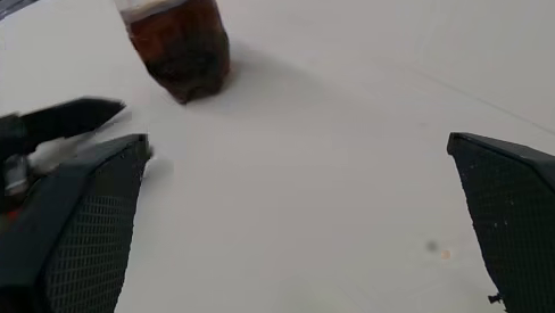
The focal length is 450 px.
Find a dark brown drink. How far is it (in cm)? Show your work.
Position in the image: (180, 39)
Edge pixels: (145, 62), (224, 30)
Size in the image = √((224 - 145)² + (62 - 30)²) = 85 px
Actual size ≈ 6.5 cm
Depth = focal length · actual size / size in the image = 450 · 6.5 / 85 = 34.4 cm
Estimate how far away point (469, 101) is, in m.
0.30
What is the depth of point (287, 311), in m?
0.23
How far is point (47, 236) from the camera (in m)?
0.06
